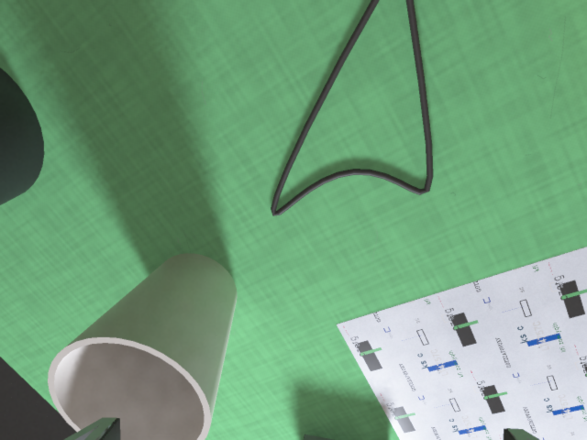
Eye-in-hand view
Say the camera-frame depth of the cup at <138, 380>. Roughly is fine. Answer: 24 cm
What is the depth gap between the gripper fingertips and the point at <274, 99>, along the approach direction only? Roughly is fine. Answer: 12 cm
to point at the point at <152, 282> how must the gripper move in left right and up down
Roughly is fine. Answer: left by 8 cm / up by 0 cm
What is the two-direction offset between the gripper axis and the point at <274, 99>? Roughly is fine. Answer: left by 2 cm / up by 10 cm
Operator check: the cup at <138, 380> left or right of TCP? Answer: left
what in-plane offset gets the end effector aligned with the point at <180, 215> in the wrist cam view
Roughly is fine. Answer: left by 8 cm / up by 4 cm
